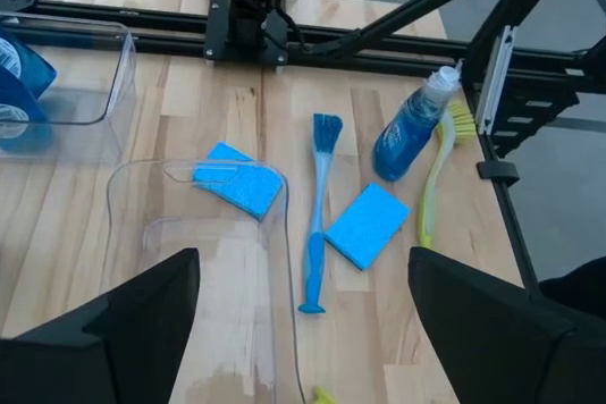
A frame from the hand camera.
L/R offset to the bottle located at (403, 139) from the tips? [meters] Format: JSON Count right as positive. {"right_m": 0.143}
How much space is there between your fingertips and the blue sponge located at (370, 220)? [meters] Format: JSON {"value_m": 0.361}
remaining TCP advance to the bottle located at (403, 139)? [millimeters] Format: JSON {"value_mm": 342}
